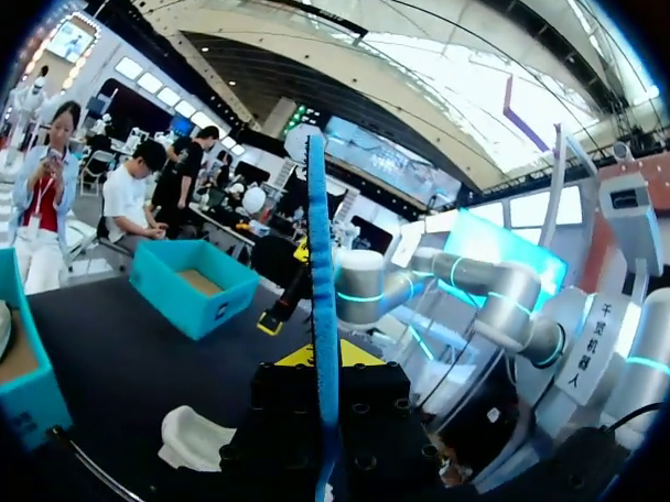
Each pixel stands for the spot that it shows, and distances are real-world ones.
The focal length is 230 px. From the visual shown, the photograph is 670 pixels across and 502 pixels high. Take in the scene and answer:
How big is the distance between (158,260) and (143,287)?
0.370 ft

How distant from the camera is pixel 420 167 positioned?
6.329 m

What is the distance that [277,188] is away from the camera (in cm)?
625.5

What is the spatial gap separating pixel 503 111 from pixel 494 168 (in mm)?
4249

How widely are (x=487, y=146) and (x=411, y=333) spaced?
198.94 inches

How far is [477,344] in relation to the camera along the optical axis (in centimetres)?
221.4

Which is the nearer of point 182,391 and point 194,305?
point 182,391

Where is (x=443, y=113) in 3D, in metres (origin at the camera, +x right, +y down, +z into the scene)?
(2.601, -3.268, 4.425)

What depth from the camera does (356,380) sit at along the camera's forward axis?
7.6cm

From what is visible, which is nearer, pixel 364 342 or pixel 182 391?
pixel 182 391

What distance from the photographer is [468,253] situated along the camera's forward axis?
1.567 meters

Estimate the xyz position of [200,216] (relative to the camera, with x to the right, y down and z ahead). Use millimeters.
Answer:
(-1392, -361, 2105)

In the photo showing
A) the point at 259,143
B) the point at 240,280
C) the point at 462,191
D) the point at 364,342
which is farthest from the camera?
the point at 259,143

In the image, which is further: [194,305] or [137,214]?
[137,214]

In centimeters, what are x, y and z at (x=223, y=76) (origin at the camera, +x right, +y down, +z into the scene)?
(-364.9, -577.9, 541.3)

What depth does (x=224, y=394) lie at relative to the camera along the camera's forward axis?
1.281ft

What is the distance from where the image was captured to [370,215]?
7135 millimetres

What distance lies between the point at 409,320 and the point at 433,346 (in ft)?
3.915

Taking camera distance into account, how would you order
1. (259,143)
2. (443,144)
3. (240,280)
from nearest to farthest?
(240,280) → (443,144) → (259,143)

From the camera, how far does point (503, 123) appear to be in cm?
339.7

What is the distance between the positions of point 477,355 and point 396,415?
2.836 metres

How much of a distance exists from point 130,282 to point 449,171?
7.173m

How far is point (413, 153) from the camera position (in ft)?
20.498
